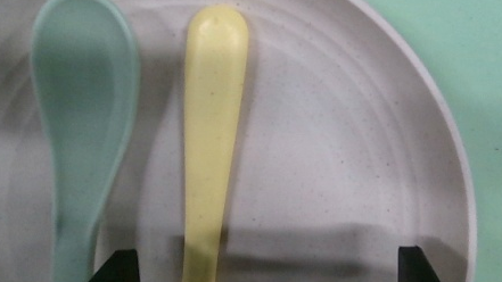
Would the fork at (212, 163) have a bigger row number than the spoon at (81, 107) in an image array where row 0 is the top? Yes
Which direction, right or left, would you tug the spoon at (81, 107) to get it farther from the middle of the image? Left
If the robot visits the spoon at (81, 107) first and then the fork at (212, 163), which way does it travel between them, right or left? Right
